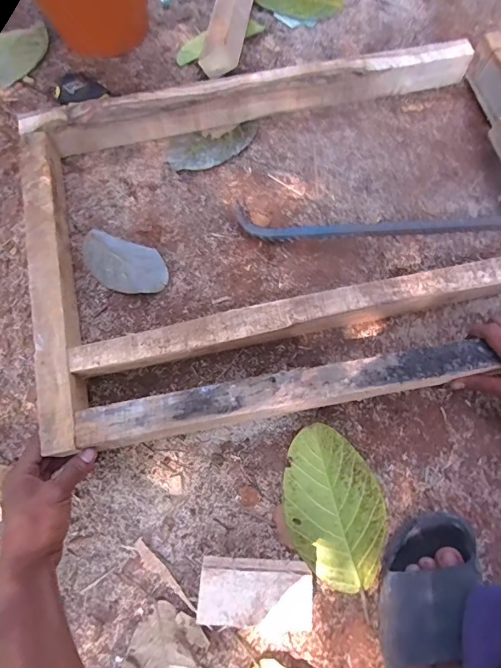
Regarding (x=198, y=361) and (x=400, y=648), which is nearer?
(x=400, y=648)

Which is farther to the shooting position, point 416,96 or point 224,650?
point 416,96

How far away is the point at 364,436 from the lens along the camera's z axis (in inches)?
20.23

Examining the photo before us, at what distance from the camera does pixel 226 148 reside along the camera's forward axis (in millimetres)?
638

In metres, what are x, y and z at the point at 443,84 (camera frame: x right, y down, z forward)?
(0.333, -0.431, 0.685)

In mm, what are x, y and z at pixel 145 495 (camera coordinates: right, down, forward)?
(-128, 197, 491)

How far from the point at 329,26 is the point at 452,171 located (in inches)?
14.57

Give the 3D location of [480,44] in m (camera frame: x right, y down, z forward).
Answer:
(0.375, -0.472, 0.647)

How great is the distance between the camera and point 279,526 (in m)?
0.48

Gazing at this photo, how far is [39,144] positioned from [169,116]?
19.1 centimetres

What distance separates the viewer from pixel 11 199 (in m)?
0.60

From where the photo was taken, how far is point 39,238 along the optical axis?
0.52 meters

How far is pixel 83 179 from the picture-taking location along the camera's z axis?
61.6 centimetres

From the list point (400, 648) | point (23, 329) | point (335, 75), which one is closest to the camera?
point (400, 648)

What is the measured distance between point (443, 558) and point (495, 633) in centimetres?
12.3

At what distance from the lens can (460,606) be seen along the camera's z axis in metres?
0.41

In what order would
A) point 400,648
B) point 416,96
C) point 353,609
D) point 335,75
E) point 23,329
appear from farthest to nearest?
point 416,96 → point 335,75 → point 23,329 → point 353,609 → point 400,648

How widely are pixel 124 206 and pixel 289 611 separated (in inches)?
22.70

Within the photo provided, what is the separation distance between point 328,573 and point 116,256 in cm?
49.5

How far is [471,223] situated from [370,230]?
0.13 metres

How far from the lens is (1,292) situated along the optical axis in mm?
561

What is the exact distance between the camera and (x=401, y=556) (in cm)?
46.1

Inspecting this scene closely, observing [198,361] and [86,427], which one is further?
[198,361]
